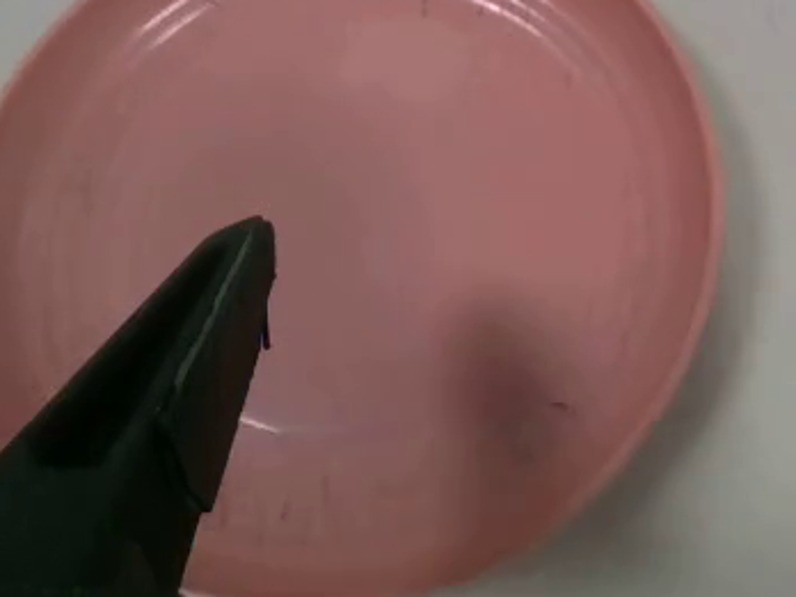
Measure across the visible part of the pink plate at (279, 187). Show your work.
Physical span ≈ 18.0 cm
Edge pixels: (59, 25), (633, 449)
Span in the image = √((633 − 59)² + (449 − 25)²) = 714 px
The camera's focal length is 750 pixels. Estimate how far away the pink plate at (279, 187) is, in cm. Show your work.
Distance from the camera = focal length × physical span ÷ span in the image = 750 × 18.0 ÷ 714 = 18.9 cm
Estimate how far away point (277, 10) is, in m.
0.213
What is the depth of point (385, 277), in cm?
18.7
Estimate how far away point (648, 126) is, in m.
0.198
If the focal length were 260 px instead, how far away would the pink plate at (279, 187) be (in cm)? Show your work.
Distance from the camera = focal length × physical span ÷ span in the image = 260 × 18.0 ÷ 714 = 6.6 cm
